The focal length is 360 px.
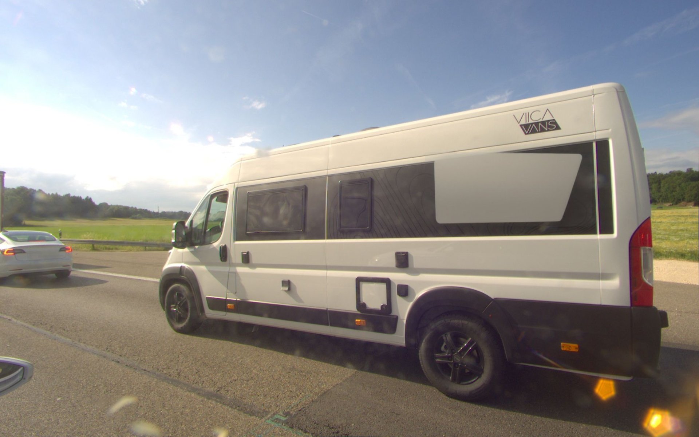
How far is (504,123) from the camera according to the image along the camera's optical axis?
9.78 feet

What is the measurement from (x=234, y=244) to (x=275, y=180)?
0.99m

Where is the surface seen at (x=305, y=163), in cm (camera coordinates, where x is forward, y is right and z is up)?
(406, -50, 68)

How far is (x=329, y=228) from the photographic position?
3.79 m

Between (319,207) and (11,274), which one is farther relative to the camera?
(11,274)

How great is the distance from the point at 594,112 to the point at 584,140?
210mm

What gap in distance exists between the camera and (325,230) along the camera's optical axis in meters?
3.81

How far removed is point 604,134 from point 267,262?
3.46 m

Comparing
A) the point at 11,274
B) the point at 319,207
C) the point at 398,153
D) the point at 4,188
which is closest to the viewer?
the point at 398,153

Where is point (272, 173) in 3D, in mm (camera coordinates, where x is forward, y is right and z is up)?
(4317, -942, 602)

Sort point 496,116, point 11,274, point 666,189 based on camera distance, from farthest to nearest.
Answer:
point 11,274, point 496,116, point 666,189

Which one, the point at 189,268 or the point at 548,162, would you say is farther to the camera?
the point at 189,268

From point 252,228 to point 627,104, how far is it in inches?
149

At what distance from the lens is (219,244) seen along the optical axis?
4711 millimetres

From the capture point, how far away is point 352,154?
3.72m

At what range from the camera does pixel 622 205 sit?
8.21 feet

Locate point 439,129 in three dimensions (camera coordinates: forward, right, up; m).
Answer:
(3.29, 0.82, 0.85)

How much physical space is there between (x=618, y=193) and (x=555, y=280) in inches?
28.7

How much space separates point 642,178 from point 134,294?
9.14 metres

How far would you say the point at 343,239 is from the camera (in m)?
3.69

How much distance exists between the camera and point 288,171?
417 cm

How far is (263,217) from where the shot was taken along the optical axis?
4766 mm
